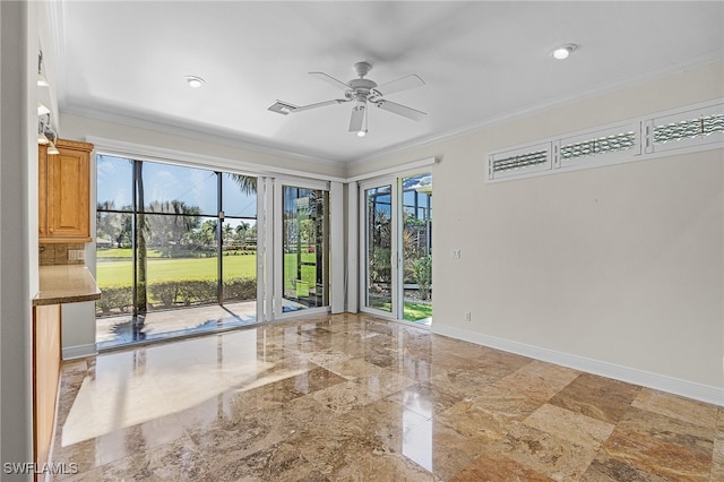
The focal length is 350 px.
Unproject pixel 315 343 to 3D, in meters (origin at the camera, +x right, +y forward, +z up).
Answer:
(-0.59, 4.43, -1.29)

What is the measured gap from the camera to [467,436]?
2334mm

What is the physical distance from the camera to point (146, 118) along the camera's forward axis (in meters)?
4.19

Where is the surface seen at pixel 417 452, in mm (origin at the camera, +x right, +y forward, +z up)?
(345, 2162, -1300)

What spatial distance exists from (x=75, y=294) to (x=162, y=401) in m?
1.77

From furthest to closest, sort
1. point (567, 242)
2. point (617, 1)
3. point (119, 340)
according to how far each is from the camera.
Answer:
1. point (119, 340)
2. point (567, 242)
3. point (617, 1)

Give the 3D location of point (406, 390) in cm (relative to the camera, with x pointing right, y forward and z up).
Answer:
(39, 303, -130)

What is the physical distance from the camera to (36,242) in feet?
5.17

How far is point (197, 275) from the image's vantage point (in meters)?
6.83

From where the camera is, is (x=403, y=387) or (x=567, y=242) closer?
(x=403, y=387)

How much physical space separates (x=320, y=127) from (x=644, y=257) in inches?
147

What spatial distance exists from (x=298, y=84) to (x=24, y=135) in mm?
2405

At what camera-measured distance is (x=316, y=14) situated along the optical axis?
2303mm

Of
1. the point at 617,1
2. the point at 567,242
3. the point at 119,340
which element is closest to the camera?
the point at 617,1

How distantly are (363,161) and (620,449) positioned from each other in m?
5.09

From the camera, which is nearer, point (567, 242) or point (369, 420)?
point (369, 420)

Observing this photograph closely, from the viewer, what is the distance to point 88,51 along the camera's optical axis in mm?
2734

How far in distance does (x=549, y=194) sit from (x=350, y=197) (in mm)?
3450

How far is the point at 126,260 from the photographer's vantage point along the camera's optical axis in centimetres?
599

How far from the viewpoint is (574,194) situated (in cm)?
362

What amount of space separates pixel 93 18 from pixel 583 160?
427cm

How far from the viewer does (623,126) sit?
3289 millimetres

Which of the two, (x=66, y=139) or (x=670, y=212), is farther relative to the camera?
(x=66, y=139)
